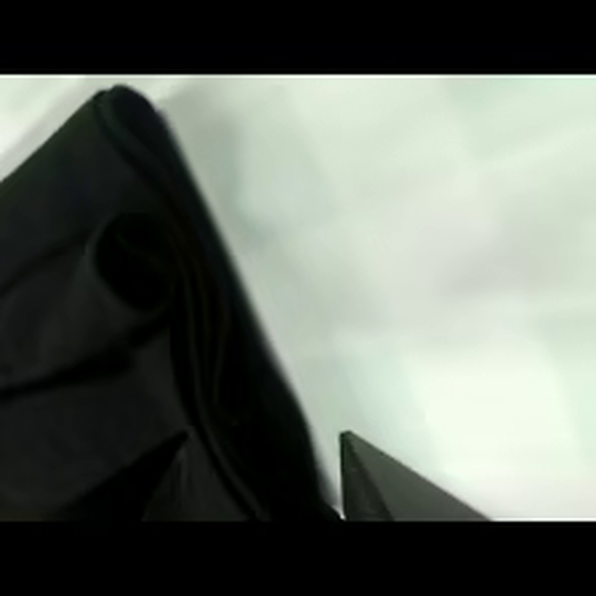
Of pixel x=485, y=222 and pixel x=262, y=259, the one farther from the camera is pixel x=262, y=259.
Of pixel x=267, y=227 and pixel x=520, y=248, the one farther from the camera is pixel x=267, y=227.
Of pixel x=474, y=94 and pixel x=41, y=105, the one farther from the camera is pixel x=41, y=105.
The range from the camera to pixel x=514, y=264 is 16.4 centimetres.
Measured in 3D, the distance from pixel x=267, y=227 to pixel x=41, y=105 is 11.0 centimetres.
